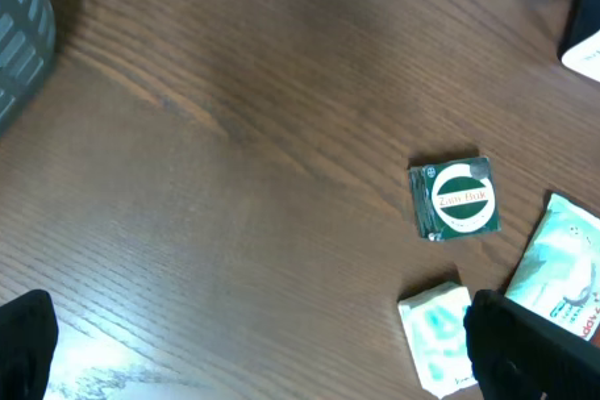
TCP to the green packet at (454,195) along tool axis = 23 centimetres
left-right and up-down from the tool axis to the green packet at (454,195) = right by 16 centimetres, then down by 10 centimetres
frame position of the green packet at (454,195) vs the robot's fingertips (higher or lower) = higher
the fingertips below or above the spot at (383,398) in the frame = above
